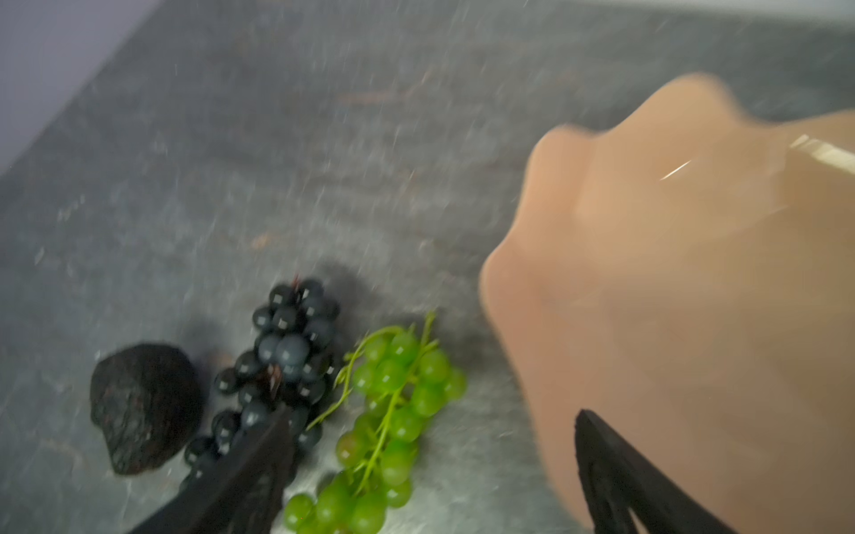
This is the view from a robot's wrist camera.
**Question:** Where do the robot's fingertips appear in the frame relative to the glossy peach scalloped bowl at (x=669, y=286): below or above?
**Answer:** Below.

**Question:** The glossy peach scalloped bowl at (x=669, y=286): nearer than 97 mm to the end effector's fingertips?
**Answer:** No.

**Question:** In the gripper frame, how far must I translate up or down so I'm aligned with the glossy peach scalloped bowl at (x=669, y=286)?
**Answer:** Down 21 mm.

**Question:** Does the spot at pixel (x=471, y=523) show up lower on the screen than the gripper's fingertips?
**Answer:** Yes.

